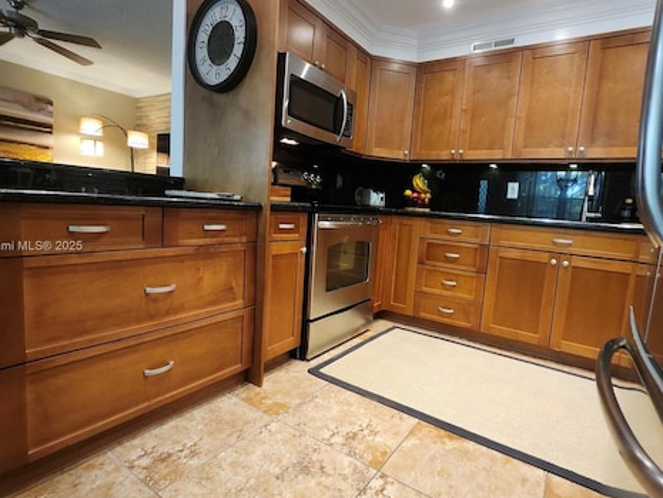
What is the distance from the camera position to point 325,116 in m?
2.19

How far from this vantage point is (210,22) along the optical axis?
1.79 meters

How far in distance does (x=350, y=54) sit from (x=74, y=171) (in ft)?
6.13

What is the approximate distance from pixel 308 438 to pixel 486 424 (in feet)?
2.49

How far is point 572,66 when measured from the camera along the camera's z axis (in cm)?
221

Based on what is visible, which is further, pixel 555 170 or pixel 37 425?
pixel 555 170

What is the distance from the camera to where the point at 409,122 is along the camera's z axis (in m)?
2.82

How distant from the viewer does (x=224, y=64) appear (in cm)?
172

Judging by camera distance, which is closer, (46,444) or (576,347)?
(46,444)

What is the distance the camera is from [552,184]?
97.5 inches

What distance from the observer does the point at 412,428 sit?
1.43 meters

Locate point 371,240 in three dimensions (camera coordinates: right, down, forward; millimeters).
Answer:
(290, -61, 2457)

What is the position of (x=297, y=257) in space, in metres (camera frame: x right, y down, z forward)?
(-0.17, 0.04, 1.89)

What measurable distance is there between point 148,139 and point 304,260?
4348mm

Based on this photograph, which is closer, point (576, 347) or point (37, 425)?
point (37, 425)

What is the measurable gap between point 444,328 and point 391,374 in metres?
0.87

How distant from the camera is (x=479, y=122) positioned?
255cm

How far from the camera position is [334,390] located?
1.72 m

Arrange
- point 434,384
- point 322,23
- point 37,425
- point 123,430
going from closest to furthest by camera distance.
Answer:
point 37,425 → point 123,430 → point 434,384 → point 322,23

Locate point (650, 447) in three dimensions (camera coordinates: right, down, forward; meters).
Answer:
(0.46, 0.28, 0.48)

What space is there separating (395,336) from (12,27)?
403 cm

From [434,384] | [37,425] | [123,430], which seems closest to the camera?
[37,425]

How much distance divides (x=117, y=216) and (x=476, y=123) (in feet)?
7.83
